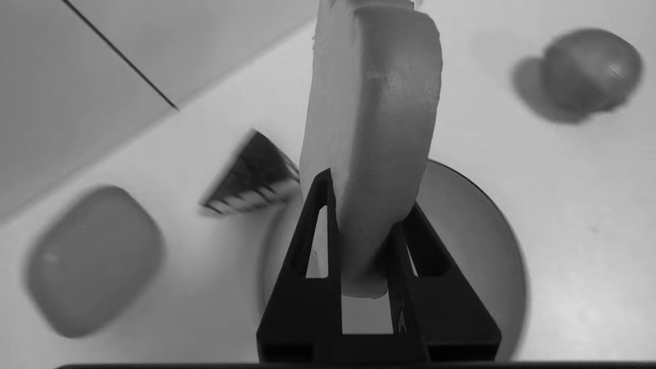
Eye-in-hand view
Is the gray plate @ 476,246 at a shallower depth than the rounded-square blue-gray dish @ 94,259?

Yep.

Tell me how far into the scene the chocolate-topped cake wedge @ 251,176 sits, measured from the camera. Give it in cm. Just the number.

31.7

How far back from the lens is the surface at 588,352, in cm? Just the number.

25.5

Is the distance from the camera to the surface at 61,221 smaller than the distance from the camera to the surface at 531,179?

Nope.

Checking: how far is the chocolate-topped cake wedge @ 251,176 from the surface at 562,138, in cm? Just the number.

30.2

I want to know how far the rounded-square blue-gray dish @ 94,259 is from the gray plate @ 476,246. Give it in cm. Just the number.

39.0

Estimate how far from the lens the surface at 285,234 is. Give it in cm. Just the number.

32.0

